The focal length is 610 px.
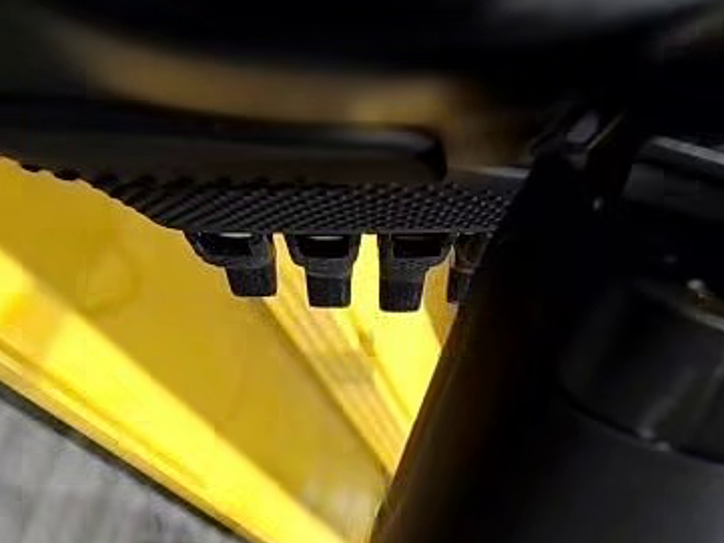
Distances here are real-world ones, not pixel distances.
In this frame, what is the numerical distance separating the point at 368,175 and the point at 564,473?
36 mm

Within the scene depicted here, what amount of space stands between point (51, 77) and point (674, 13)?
49mm

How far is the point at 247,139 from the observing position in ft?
0.194

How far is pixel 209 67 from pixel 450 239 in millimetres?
95

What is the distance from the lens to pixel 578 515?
0.054 m

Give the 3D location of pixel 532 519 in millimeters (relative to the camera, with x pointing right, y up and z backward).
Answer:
(16, -24, -56)

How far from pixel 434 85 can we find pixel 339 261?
108mm

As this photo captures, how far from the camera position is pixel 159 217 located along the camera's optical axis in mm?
91

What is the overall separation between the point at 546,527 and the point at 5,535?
2.950 ft

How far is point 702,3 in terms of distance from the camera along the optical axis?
45 mm

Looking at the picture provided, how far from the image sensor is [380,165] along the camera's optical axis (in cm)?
6.2

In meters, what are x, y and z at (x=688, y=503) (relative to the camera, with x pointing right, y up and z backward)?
(0.029, -0.021, -0.051)

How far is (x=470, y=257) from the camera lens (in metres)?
0.150

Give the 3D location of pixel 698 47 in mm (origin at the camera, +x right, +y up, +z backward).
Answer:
(25, 17, -48)

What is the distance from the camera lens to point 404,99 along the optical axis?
53 mm

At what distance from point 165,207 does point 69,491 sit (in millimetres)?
914

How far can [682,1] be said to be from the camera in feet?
0.148

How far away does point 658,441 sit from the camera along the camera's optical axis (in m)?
0.051
